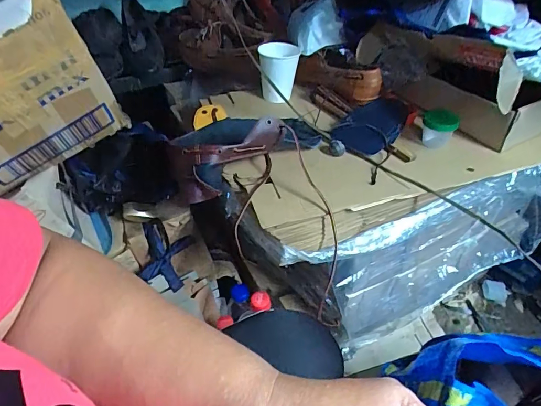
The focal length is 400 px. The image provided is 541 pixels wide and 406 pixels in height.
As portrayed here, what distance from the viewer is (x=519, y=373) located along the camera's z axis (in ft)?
1.878

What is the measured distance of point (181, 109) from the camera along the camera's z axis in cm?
79.1

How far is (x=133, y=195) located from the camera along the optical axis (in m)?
0.659

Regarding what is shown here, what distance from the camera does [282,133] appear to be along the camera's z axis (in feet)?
1.812

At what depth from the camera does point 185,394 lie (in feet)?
0.745

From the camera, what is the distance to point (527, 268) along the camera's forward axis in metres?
0.942

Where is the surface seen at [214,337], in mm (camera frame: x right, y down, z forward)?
(-35, 84, 249)

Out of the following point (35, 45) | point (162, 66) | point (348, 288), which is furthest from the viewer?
point (162, 66)

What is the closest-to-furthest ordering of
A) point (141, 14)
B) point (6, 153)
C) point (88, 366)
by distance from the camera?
1. point (88, 366)
2. point (6, 153)
3. point (141, 14)

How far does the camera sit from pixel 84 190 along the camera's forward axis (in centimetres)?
61.5

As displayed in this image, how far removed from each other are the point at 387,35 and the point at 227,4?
370 millimetres

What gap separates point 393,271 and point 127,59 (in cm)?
73.0

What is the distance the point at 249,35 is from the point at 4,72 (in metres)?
0.492

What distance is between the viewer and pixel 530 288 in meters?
0.937

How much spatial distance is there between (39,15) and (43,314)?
0.314 m

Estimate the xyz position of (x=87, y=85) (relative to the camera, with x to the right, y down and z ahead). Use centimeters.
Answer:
(-22.3, -14.3, 48.7)

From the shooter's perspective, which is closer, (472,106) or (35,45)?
(35,45)

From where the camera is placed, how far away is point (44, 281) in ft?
0.849

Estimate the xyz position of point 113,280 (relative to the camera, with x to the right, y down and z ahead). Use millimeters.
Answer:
(-105, 51, 266)

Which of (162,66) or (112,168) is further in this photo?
(162,66)

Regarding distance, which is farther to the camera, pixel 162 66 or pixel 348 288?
pixel 162 66

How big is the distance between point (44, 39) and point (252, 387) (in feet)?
1.334

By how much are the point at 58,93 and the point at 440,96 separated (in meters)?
0.544
